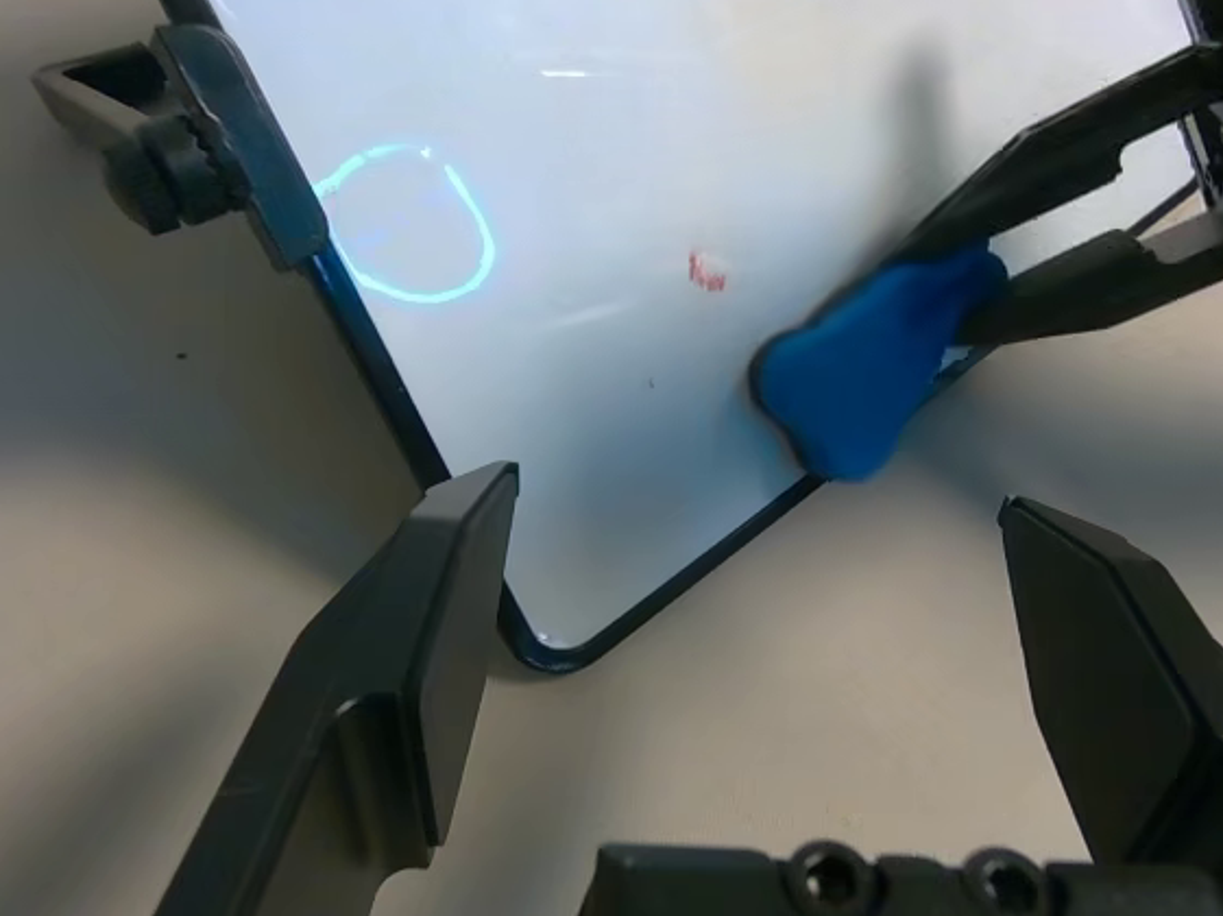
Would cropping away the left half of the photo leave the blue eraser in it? Yes.
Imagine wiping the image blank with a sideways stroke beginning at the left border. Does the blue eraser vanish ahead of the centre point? No.
